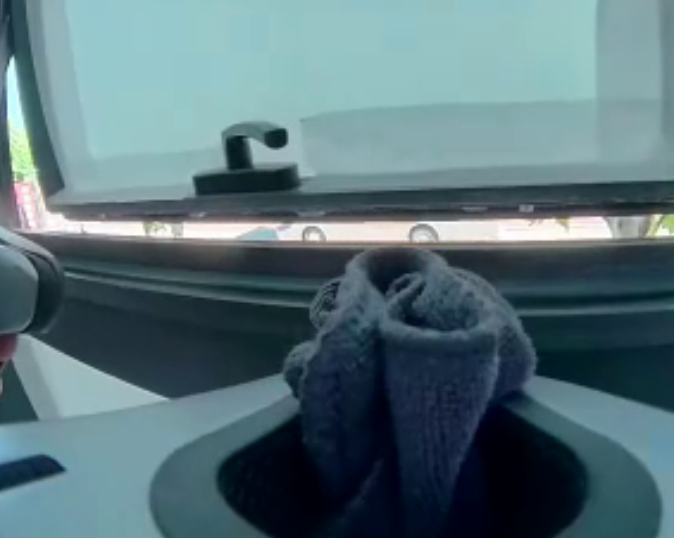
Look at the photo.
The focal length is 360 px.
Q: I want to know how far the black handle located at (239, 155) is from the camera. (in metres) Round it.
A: 0.33 m
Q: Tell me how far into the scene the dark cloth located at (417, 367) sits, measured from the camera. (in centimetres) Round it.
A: 6 cm
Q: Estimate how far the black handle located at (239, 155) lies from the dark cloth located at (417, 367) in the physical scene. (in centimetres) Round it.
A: 31 cm
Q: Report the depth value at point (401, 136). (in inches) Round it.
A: 12 in
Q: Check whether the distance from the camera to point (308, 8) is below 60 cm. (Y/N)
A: Y
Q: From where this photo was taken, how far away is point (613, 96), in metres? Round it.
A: 0.20 m
